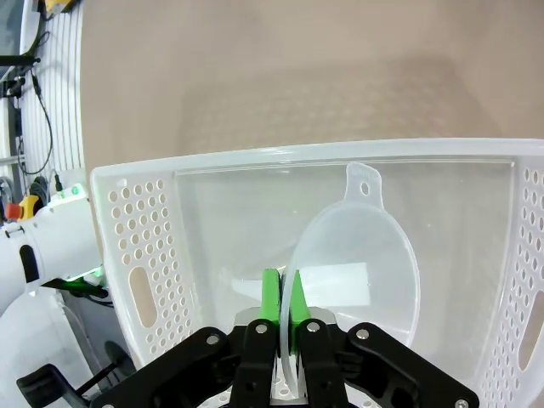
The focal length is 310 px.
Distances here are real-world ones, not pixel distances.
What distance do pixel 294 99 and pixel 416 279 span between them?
0.15m

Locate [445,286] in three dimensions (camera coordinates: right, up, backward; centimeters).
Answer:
(12.3, -5.6, -19.0)

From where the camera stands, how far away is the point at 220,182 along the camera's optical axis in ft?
0.78

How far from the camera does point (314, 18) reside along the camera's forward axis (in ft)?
0.59

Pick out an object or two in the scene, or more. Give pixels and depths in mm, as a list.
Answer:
- funnel [365,246]: 204 mm

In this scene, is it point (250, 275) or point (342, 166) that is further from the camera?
point (250, 275)

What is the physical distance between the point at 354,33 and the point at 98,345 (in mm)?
2709

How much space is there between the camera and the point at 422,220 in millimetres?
187

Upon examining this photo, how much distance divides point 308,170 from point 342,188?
0.088 feet

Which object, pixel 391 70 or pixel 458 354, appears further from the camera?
pixel 458 354

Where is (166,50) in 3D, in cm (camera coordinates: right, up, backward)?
(-9.2, 13.5, -22.7)

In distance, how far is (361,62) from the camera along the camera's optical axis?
0.579ft

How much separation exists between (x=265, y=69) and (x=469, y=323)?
0.24m

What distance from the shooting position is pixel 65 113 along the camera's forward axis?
0.50m

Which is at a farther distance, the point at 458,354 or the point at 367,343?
the point at 458,354

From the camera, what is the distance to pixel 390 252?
7.84 inches

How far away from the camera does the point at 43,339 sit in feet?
5.95

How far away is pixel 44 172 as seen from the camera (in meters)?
0.58
